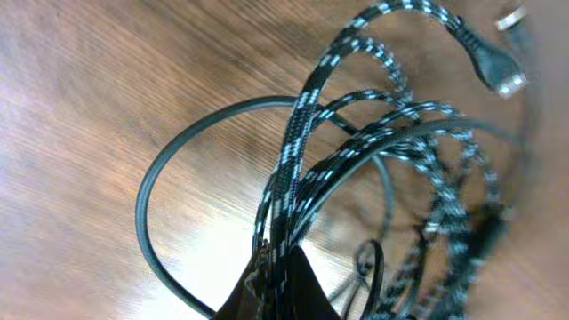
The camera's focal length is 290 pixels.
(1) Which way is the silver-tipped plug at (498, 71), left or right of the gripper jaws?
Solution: The answer is right.
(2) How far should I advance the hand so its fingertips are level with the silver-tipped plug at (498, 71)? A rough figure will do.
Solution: It's 11 centimeters.
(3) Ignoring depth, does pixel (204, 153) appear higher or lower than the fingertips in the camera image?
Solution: In the camera image, pixel (204, 153) appears higher than the fingertips.
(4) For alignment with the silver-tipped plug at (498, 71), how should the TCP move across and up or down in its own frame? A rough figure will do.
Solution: It's 13 centimeters to the right and 4 centimeters up in the gripper's frame.
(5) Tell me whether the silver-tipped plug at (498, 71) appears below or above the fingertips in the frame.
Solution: The silver-tipped plug at (498, 71) appears above the fingertips in the frame.
